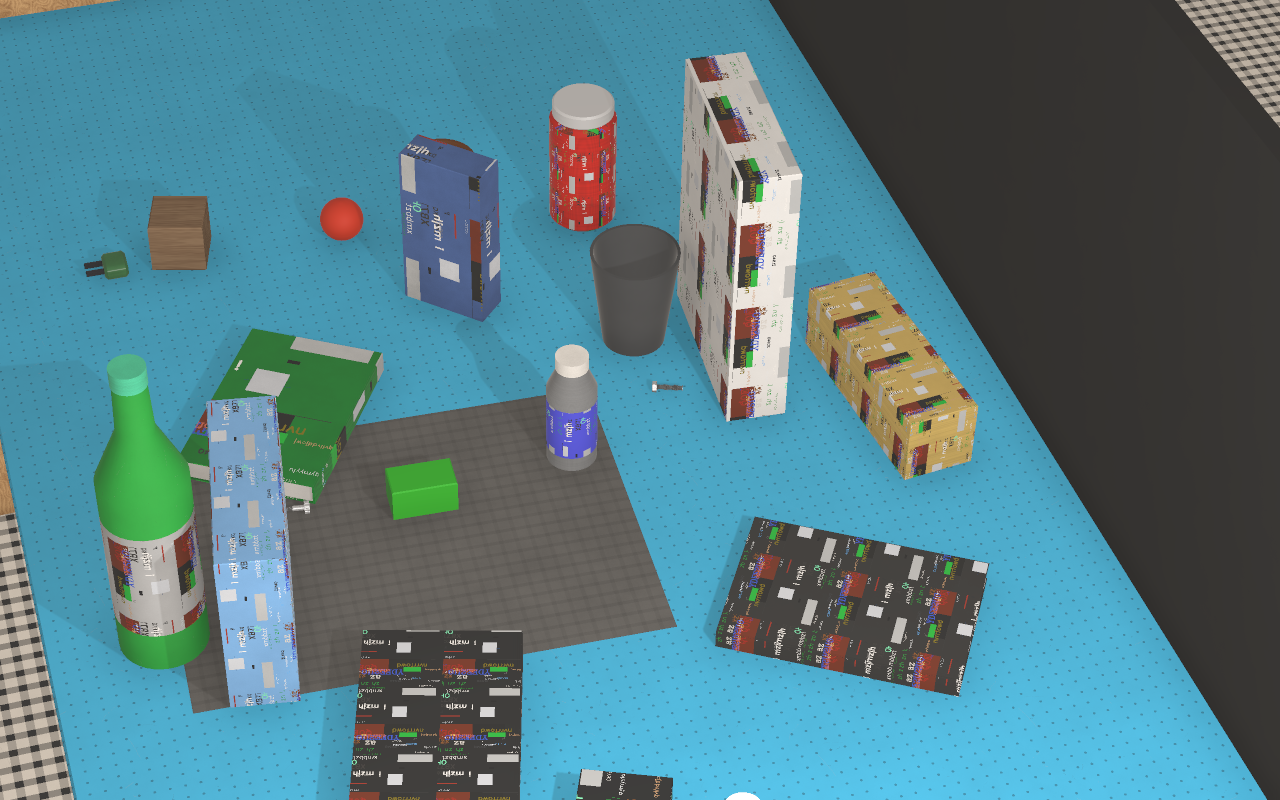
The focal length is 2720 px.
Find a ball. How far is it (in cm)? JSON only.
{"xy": [341, 219], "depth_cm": 266.8}
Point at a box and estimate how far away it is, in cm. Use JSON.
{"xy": [737, 234], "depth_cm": 236.2}
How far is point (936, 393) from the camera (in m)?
2.440
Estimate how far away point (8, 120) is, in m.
2.838
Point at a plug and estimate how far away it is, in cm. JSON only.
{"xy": [110, 266], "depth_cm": 263.6}
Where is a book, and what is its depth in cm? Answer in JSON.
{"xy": [854, 606], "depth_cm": 230.8}
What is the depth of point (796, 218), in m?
2.366
